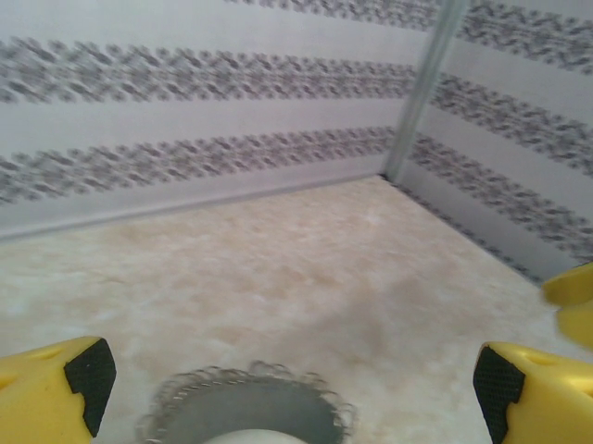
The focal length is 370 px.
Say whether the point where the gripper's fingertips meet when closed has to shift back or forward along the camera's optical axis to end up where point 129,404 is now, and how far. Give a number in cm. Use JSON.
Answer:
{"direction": "forward", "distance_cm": 24.0}

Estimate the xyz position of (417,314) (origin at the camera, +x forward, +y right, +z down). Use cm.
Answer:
(50.0, 17.5, 12.3)

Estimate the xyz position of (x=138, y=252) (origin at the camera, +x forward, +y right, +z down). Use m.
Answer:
(0.498, -0.208, 0.037)

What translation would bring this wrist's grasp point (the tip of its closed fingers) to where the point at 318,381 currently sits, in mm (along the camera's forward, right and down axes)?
(294, 29, 133)

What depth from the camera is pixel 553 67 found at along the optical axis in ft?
1.96

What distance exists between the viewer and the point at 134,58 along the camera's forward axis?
46.7 centimetres

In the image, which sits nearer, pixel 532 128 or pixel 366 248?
pixel 366 248

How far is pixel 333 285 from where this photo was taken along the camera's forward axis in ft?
1.69

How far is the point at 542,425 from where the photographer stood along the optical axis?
70 millimetres

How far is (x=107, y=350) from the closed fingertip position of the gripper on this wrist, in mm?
48

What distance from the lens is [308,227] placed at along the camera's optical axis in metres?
0.62

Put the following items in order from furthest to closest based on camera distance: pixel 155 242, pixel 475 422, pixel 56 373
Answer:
pixel 155 242
pixel 475 422
pixel 56 373

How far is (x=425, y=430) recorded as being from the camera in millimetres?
364

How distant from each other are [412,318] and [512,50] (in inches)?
20.41

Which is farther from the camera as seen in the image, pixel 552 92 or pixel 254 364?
pixel 552 92

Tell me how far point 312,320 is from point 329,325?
2.2 centimetres

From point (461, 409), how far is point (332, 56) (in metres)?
0.56

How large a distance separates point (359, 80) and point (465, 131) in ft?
0.80

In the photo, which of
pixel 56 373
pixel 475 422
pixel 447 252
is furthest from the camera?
pixel 447 252

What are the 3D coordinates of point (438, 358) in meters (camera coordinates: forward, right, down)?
(0.442, 0.181, 0.163)

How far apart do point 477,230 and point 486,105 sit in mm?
251

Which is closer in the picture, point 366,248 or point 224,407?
point 224,407

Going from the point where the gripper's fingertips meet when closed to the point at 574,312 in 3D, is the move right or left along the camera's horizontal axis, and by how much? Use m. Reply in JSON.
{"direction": "right", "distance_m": 0.151}

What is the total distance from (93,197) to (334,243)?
37.4 cm

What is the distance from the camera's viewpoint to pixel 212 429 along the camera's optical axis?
0.33 meters

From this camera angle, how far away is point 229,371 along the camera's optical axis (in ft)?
1.25

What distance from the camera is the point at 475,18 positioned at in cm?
68.3
